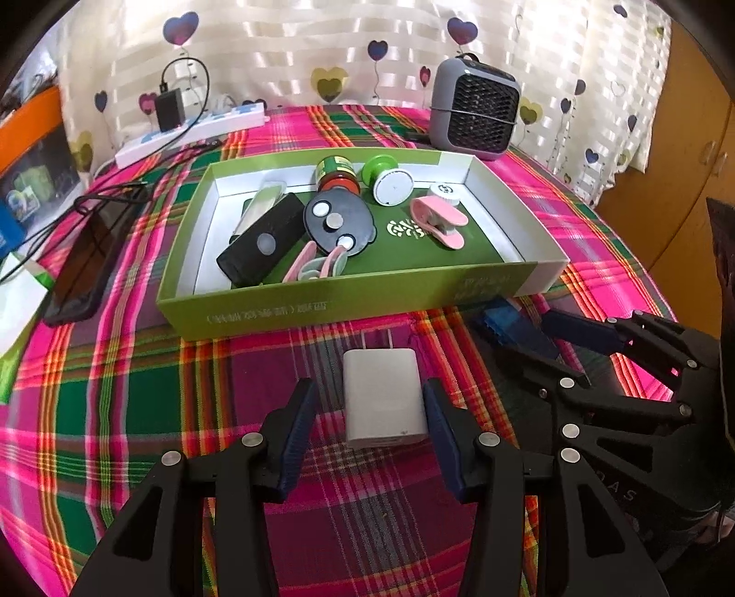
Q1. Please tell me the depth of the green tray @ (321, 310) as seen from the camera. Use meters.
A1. 0.134

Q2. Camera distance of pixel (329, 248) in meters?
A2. 0.166

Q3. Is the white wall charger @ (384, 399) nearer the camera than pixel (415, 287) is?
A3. yes

